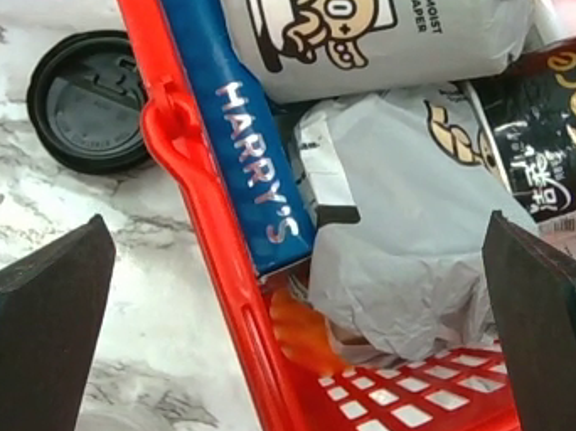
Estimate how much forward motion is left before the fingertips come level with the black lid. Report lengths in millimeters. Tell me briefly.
Approximately 234 mm.
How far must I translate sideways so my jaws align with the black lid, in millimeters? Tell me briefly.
152 mm left, more or less.
